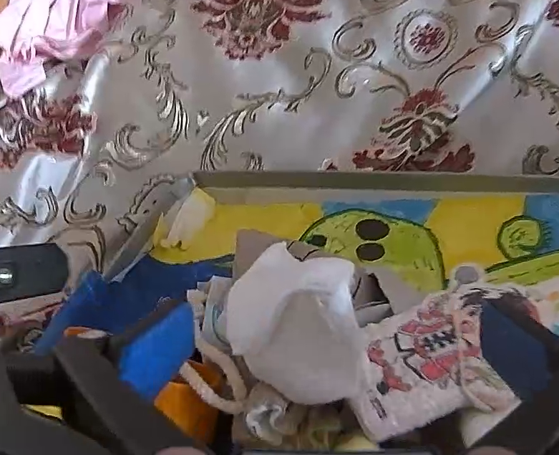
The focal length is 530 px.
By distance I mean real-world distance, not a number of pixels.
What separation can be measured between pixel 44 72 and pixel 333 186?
419mm

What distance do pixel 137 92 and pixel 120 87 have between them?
0.03 m

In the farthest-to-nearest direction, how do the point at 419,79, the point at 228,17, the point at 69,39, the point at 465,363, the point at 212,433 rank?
the point at 69,39 → the point at 228,17 → the point at 419,79 → the point at 212,433 → the point at 465,363

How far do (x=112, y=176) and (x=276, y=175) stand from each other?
163 mm

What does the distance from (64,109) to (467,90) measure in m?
0.41

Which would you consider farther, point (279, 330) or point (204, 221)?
point (204, 221)

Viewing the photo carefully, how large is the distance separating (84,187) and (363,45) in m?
0.30

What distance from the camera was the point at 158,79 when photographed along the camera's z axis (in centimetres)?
51.7

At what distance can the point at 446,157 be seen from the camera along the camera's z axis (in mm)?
430

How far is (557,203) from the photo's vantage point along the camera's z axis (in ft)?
1.18

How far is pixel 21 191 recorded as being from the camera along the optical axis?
0.42m

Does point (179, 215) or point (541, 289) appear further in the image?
point (179, 215)

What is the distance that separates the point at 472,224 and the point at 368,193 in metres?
0.09

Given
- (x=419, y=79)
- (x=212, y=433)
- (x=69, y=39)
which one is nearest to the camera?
(x=212, y=433)

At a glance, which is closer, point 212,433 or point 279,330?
point 279,330

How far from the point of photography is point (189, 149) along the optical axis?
47.3cm

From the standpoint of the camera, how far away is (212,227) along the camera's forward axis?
0.42 m

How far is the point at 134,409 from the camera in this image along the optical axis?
0.236ft

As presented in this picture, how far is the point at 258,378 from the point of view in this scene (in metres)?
0.21

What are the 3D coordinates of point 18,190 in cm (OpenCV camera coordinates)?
(-22.4, -2.7, 41.4)

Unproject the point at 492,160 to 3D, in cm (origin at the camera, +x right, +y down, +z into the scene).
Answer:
(18.1, -5.6, 42.6)

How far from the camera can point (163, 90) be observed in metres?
0.51

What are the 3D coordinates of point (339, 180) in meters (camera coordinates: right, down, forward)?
(0.047, -0.037, 0.413)
